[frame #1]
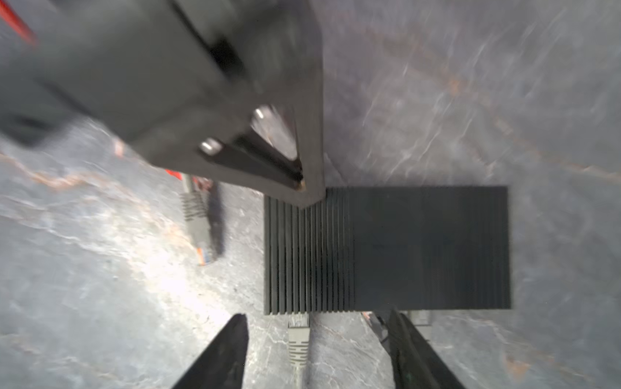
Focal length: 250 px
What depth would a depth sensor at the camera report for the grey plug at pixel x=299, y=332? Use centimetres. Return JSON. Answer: {"estimate_cm": 16.2}
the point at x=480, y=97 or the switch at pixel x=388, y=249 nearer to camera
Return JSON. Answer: {"estimate": "switch at pixel x=388, y=249"}
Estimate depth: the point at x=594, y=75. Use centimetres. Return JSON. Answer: {"estimate_cm": 16.3}
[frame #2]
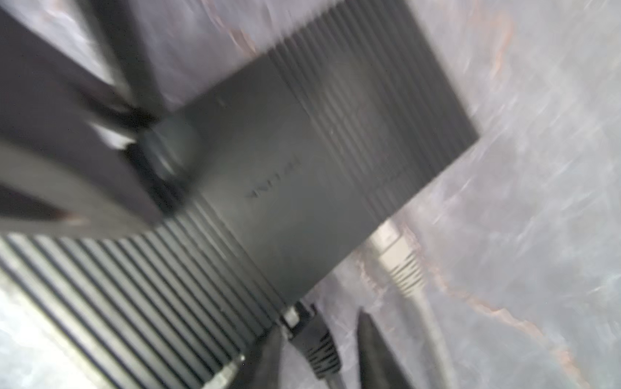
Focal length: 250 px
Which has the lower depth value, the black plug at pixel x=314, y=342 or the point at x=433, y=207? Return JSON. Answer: {"estimate": "black plug at pixel x=314, y=342"}
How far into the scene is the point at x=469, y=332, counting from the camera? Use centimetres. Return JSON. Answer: {"estimate_cm": 12.3}
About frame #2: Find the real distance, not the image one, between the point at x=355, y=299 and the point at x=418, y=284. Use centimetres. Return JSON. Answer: {"estimate_cm": 2.9}
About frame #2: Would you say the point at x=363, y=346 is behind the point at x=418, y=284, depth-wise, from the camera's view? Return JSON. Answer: {"estimate": false}
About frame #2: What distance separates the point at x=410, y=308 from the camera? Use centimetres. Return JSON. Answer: {"estimate_cm": 11.6}
